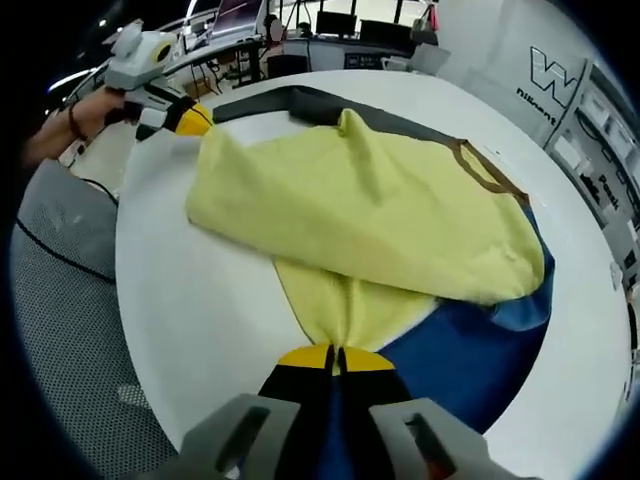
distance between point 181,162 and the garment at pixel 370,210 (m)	0.237
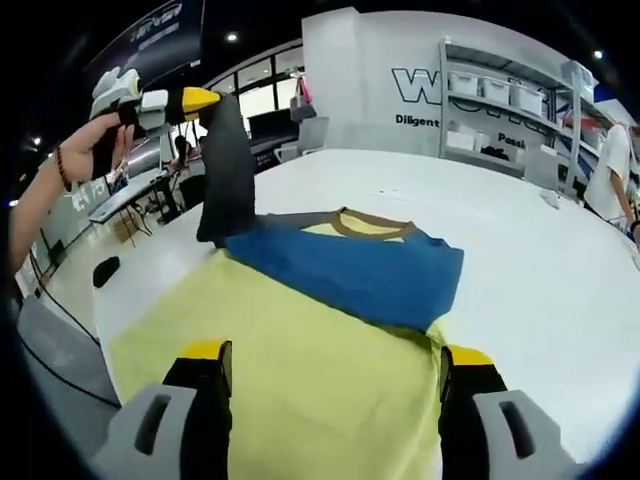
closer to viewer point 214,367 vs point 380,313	point 214,367
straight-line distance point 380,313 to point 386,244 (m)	0.118
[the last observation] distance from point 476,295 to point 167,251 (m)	0.513
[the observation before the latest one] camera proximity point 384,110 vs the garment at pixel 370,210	garment at pixel 370,210
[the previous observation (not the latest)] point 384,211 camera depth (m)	0.170
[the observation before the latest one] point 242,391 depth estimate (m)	0.098
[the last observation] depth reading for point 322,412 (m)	0.122
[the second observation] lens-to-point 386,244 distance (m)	0.282
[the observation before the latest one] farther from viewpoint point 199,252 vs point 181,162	point 181,162
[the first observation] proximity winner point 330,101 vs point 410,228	point 410,228
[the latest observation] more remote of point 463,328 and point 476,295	point 476,295
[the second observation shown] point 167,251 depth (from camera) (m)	0.327
